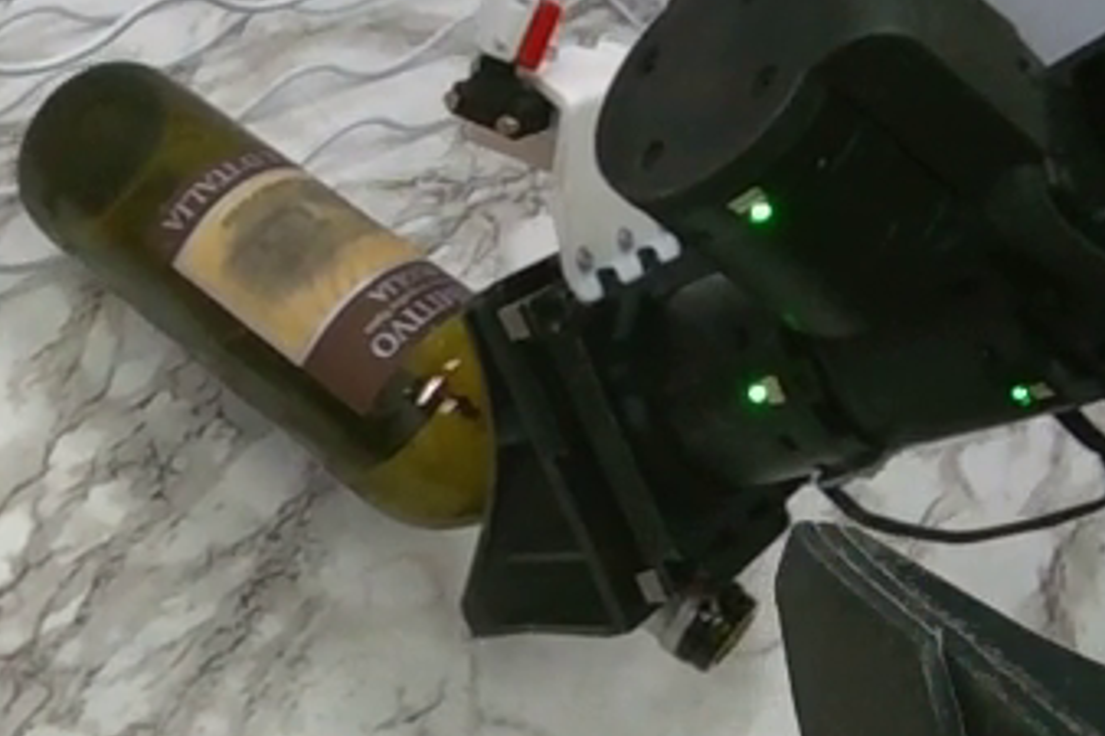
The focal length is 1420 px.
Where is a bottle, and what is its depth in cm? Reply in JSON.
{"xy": [308, 302], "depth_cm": 43.4}
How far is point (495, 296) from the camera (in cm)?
37.7
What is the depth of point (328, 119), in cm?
63.0
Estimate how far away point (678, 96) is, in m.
0.283
